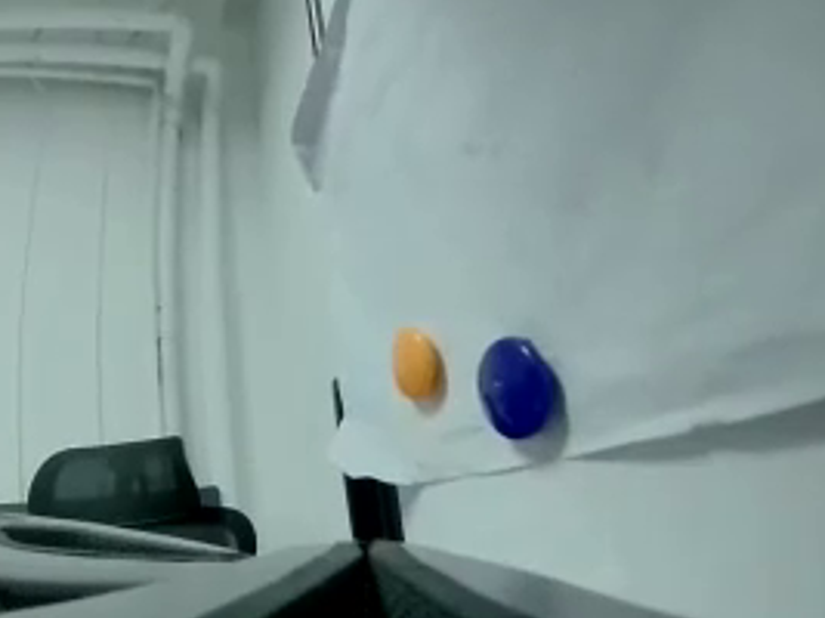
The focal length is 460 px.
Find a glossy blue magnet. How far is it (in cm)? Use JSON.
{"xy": [517, 384], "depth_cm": 12.0}
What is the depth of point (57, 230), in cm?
169.8
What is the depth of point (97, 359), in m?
1.623
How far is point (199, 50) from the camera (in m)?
2.197
